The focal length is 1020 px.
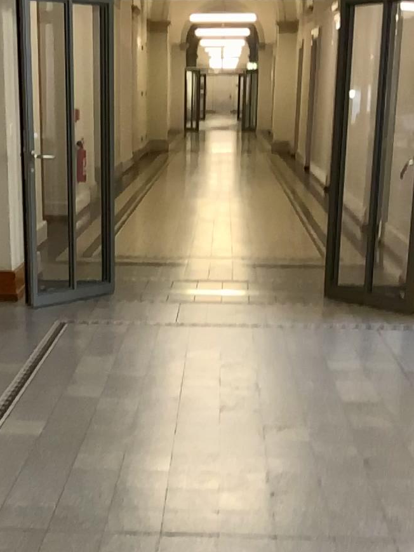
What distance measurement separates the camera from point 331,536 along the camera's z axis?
3441mm

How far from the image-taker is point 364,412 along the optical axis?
476 centimetres

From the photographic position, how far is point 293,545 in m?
3.36

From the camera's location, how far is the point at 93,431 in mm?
4459

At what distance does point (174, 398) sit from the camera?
4.93 metres
